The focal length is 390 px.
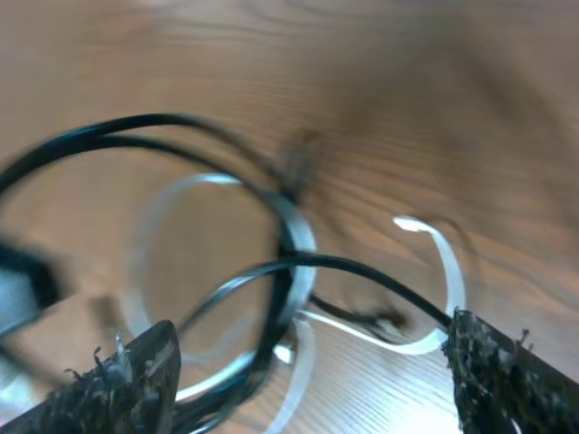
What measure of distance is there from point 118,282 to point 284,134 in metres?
0.348

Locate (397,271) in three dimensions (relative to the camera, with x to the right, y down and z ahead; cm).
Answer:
(8.4, 4.2, 30.0)

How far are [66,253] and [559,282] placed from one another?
0.753 metres

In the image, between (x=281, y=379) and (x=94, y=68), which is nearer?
(x=281, y=379)

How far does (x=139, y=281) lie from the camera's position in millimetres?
543

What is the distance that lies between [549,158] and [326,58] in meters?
0.231

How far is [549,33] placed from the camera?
258mm

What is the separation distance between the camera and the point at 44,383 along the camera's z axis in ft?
2.256

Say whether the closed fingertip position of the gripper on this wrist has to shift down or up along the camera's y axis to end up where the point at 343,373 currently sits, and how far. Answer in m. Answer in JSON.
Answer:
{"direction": "down", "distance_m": 0.092}

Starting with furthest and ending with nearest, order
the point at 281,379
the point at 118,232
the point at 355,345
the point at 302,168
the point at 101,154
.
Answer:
the point at 101,154 → the point at 118,232 → the point at 302,168 → the point at 281,379 → the point at 355,345

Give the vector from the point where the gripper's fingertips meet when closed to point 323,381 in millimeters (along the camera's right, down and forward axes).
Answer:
(25, 103, 230)

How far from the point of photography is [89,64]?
0.832m

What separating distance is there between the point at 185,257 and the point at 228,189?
0.340 ft

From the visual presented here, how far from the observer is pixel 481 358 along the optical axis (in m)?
0.076

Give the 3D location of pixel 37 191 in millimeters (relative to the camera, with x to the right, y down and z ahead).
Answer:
(-546, -56, 865)

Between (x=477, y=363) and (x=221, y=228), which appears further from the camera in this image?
(x=221, y=228)

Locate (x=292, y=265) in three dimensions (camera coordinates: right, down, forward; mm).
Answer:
(3, 46, 370)

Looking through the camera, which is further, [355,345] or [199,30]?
[199,30]

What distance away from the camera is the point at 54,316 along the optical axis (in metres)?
0.708

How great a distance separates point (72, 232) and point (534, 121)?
731 mm

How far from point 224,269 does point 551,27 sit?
0.358 m

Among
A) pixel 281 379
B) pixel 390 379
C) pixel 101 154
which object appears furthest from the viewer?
pixel 101 154

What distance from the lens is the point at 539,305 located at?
9.23 inches

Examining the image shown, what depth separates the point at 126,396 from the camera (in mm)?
68

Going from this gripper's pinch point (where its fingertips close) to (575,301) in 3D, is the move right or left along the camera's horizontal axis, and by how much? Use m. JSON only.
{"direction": "right", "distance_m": 0.166}

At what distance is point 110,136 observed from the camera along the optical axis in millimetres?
692

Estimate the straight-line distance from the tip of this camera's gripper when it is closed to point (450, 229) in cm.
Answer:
21.8
